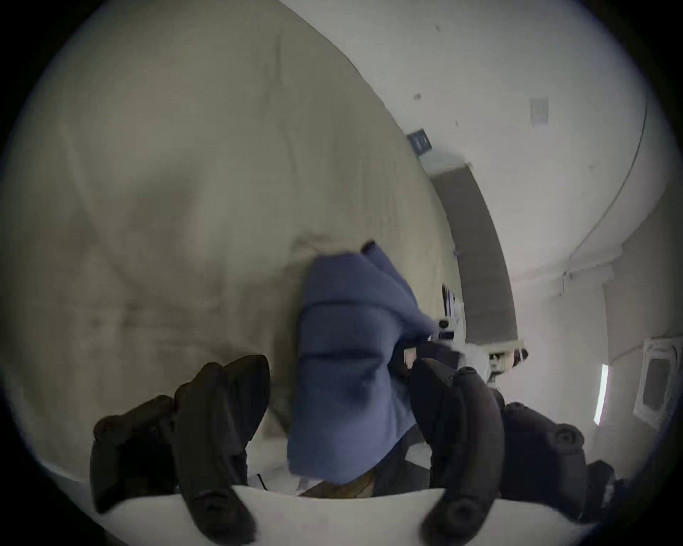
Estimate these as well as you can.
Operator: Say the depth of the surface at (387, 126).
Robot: Around 53.4 centimetres.
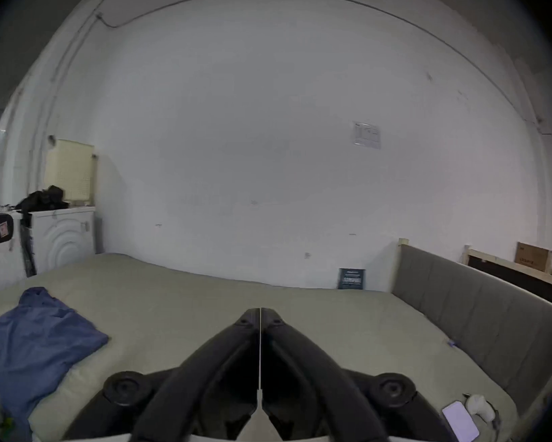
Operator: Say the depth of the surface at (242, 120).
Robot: Around 105.9 centimetres.
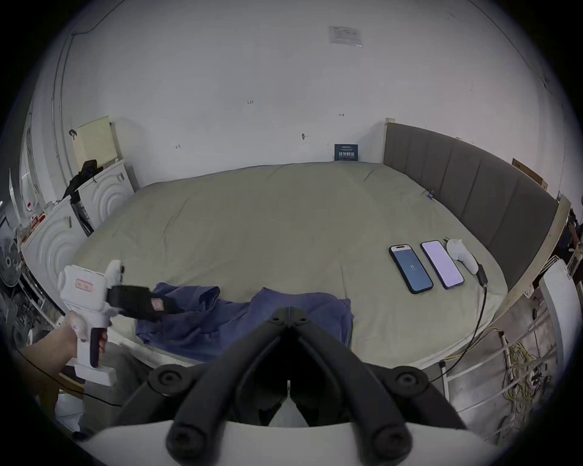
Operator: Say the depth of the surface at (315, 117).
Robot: Around 98.8 centimetres.
